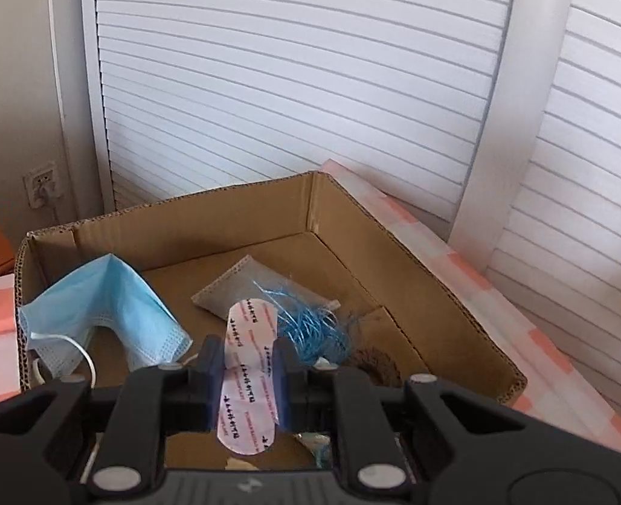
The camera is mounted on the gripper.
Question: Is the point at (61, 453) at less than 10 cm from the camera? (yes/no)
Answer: yes

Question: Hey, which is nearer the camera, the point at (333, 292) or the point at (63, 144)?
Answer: point at (333, 292)

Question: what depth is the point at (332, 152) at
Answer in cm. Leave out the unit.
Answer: 55.9

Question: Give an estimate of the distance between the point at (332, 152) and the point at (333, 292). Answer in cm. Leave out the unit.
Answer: 25.2

